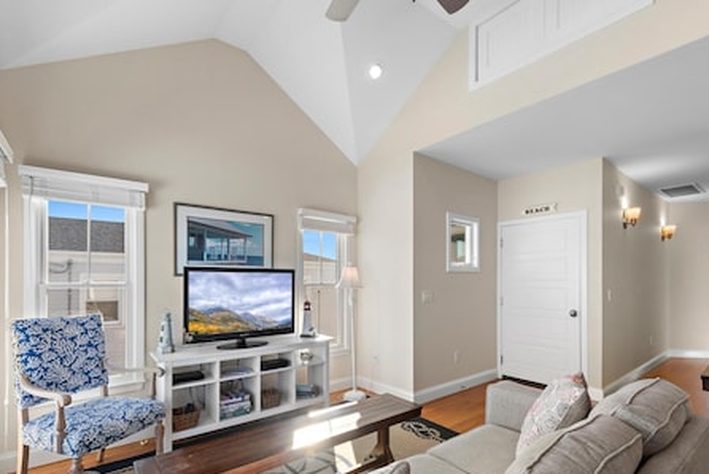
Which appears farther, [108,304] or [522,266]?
[522,266]

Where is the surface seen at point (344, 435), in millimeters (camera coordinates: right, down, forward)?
(-55, 999, 1758)

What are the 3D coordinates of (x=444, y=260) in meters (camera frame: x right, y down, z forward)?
(0.94, 0.28, 3.95)

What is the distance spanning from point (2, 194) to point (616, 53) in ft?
12.8

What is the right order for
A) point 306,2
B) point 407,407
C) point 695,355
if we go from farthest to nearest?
point 695,355 > point 306,2 > point 407,407

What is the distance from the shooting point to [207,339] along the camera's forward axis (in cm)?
280

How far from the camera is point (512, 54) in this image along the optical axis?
9.83ft

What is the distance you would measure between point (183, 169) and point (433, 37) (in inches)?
93.6

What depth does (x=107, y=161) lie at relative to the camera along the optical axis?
2713 millimetres

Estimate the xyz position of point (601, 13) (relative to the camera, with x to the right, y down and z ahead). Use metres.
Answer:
(1.54, -1.37, 2.55)

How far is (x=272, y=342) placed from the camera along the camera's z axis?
310 cm

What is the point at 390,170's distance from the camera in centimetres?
399

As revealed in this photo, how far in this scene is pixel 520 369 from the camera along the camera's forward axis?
423 cm

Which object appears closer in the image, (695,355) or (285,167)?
(285,167)

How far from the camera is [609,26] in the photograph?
99.1 inches

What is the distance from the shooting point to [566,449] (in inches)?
34.8

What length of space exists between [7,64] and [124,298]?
164 centimetres

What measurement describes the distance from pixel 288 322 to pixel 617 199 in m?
3.77

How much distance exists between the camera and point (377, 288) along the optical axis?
3986 millimetres

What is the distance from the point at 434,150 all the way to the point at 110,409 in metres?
3.32

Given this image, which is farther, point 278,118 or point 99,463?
point 278,118

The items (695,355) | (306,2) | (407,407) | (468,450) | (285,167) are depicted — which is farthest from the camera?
(695,355)

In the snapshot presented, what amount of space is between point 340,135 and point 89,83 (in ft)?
7.21
